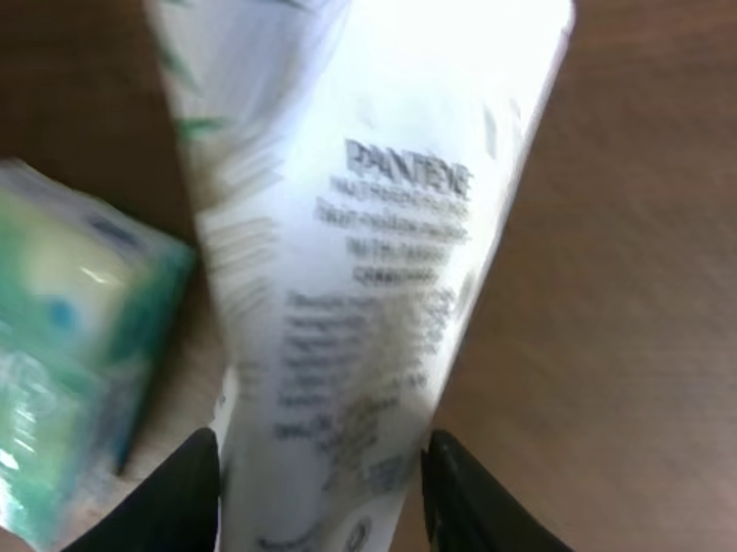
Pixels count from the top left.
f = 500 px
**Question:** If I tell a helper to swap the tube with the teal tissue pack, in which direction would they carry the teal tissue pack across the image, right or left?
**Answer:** right

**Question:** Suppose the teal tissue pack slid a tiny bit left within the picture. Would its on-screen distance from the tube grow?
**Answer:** yes

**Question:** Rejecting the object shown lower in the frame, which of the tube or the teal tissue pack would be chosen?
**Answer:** the tube

